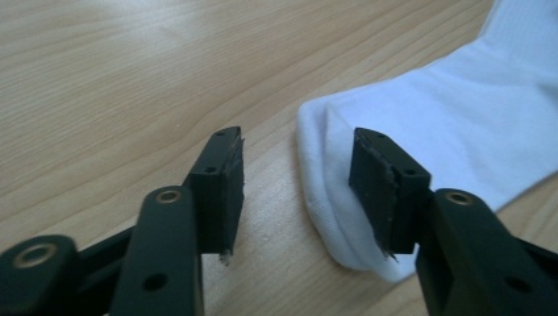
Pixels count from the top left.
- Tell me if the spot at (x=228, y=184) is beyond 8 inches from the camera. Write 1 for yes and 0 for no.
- 0
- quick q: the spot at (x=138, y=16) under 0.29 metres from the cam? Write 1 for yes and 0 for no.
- 1
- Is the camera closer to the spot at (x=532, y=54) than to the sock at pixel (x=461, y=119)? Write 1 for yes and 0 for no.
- 0
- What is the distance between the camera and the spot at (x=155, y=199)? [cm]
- Approx. 7.4 centimetres.
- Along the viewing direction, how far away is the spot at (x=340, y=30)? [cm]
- Approx. 18.9 centimetres.
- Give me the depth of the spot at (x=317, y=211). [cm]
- Approx. 12.7 centimetres.
